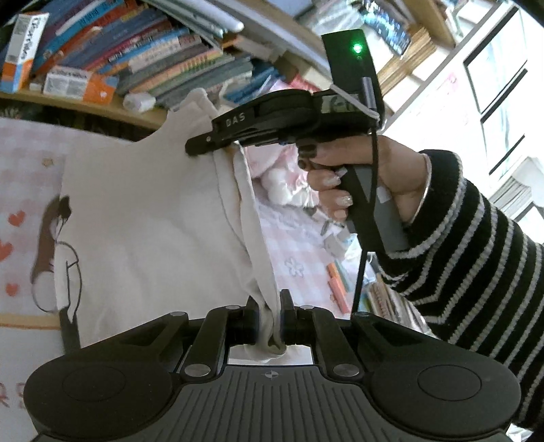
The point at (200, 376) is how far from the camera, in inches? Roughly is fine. 2
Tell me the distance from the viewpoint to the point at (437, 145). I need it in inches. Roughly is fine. 49
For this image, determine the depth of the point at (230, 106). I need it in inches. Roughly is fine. 18
